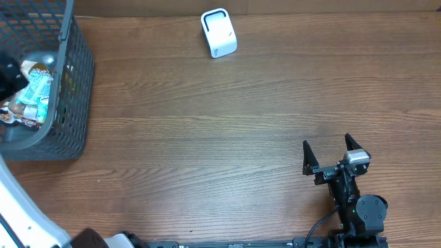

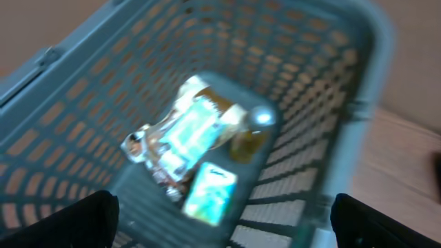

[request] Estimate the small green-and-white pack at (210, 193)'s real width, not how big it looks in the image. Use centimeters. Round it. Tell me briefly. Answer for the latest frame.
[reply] About 6 centimeters across.
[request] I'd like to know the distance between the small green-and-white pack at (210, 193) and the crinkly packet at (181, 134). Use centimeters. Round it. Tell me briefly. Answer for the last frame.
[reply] approx 13 centimeters
